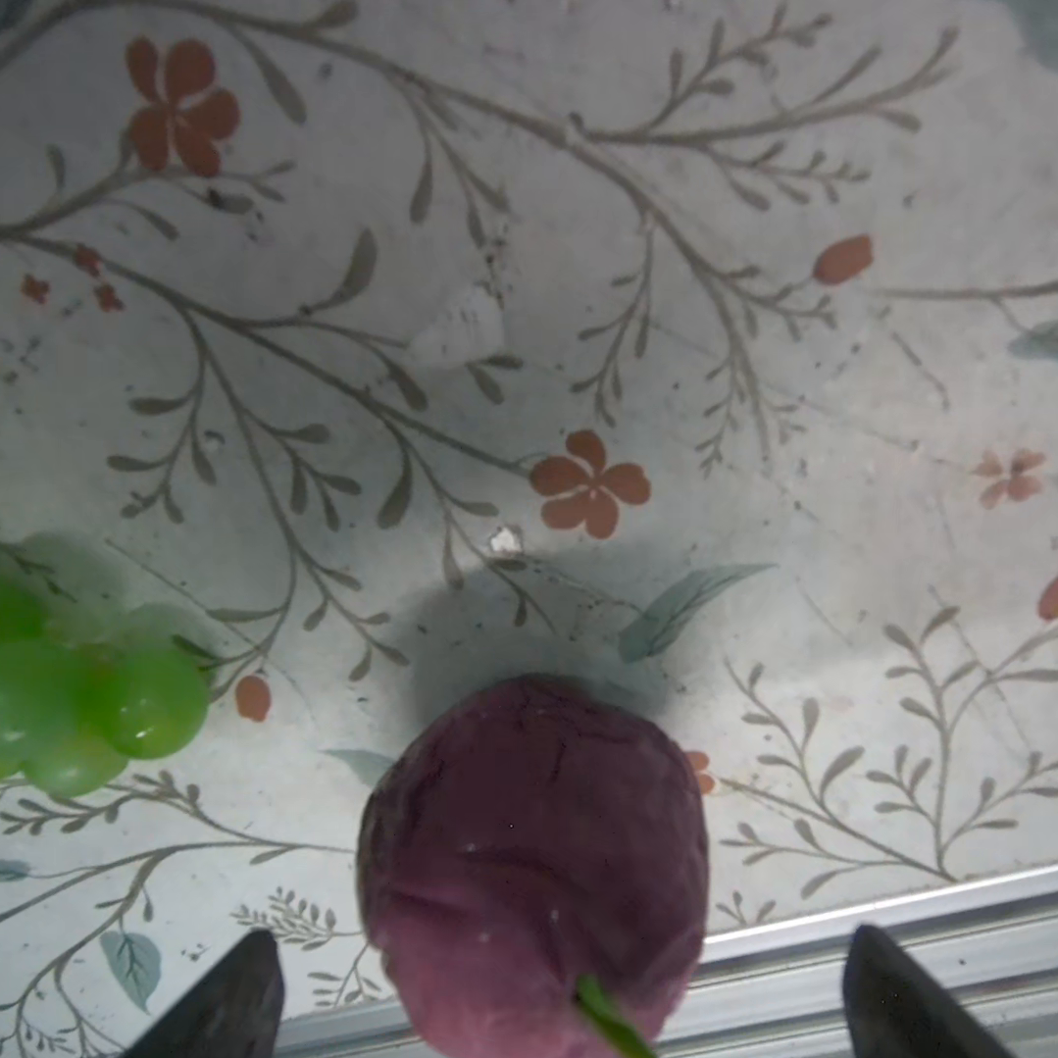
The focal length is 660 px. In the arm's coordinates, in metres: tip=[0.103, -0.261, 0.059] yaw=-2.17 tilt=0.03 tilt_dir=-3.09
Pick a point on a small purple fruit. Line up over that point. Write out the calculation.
Small purple fruit: at (531, 878)
Where the gripper would land: (557, 960)
Offset right in the picture ≈ -0.004 m
Offset up in the picture ≈ 0.016 m
Picture right, in the arm's axes = (cos(yaw), sin(yaw)) = (cos(-2.17), sin(-2.17)) = (-0.564, -0.826)
Picture up, in the arm's axes = (-sin(yaw), cos(yaw)) = (0.826, -0.564)
Move = offset right × picture right + offset up × picture up = -0.004 × (-0.564, -0.826) + 0.016 × (0.826, -0.564) = (0.015, -0.006) m
Goal = tip + move = (0.103, -0.261) + (0.015, -0.006) = (0.118, -0.267) m
Length of the move = √(0.015² + (-0.006)²) = 0.016 m
Lined up before moving (within 0.02 m)? 0.016 < 0.02, so yes
